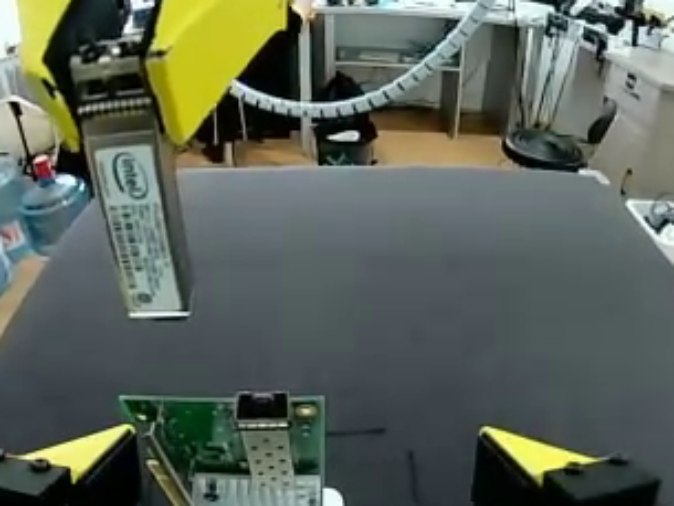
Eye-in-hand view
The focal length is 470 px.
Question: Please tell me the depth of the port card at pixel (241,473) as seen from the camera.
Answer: It's about 15.6 cm away.

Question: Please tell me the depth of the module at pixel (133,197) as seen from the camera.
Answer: It's about 7.6 cm away.

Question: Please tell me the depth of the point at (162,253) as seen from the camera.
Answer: It's about 8.3 cm away.

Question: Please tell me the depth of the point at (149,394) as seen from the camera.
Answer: It's about 30.7 cm away.

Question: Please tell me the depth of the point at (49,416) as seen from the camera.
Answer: It's about 27.8 cm away.

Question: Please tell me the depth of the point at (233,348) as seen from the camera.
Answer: It's about 34.3 cm away.

